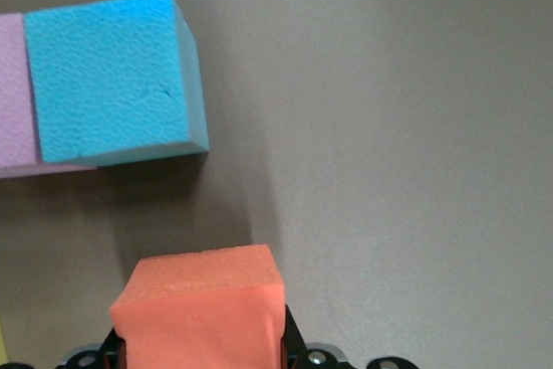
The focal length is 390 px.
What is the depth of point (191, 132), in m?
0.15
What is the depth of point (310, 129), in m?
0.20
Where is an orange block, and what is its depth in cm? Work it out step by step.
Position in the image: (199, 318)
Endpoints: (116, 332), (282, 332)
Apparent size = 282 − 116 = 166 px
Real size ≈ 5.5 cm
Distance = focal length × real size / apparent size = 390 × 5.5 / 166 = 12.9 cm
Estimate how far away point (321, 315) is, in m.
0.21
